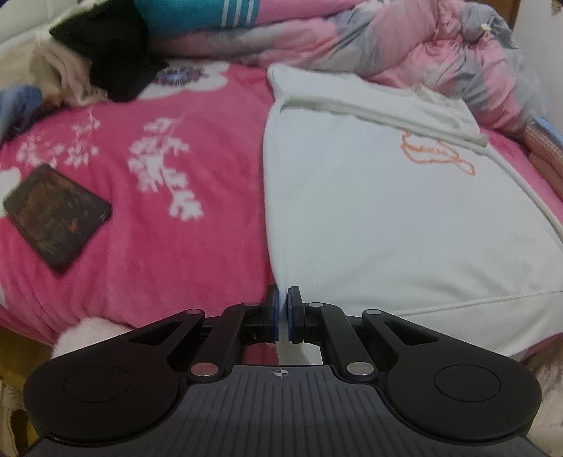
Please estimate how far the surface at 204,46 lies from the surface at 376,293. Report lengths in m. About 0.591 m
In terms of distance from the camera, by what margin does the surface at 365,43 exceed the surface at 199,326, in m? About 0.359 m
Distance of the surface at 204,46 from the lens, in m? About 0.464 m
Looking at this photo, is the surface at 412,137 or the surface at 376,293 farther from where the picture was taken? The surface at 412,137
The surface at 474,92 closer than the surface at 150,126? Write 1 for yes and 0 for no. 0
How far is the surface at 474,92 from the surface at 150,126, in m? About 0.720 m
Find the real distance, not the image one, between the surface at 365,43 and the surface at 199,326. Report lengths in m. About 0.613 m
